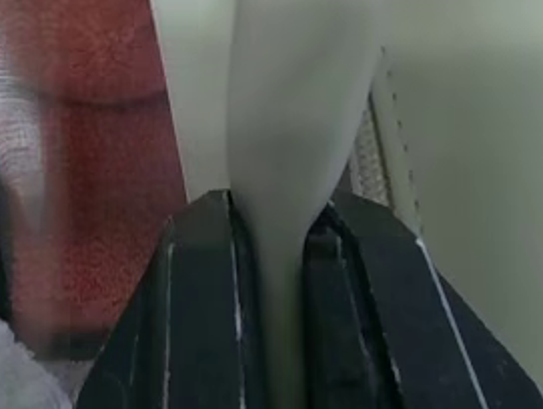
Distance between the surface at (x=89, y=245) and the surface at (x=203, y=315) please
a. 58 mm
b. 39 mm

a. 58 mm

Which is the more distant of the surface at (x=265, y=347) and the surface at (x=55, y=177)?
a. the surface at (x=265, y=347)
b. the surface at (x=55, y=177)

b. the surface at (x=55, y=177)

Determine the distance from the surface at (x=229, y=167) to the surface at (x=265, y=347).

25 mm

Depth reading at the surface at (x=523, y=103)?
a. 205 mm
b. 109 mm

b. 109 mm

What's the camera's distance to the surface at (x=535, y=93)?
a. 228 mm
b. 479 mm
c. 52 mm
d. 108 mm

d. 108 mm

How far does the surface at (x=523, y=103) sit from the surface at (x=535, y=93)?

2 mm

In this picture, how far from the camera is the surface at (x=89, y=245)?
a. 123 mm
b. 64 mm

a. 123 mm

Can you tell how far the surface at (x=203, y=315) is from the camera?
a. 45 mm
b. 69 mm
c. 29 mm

b. 69 mm

